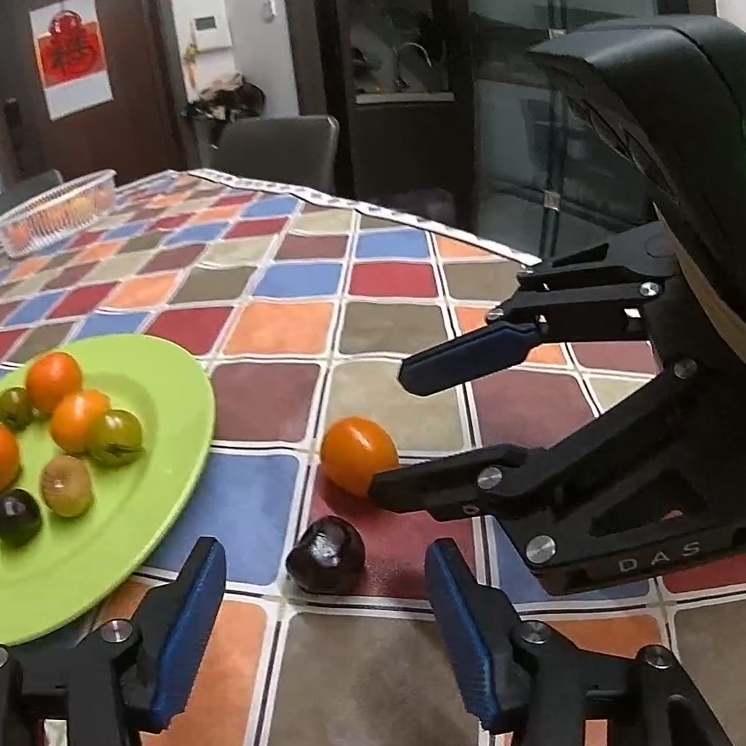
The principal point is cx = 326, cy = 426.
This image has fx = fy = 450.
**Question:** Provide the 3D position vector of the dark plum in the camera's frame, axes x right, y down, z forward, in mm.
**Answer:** (1, 42, 152)

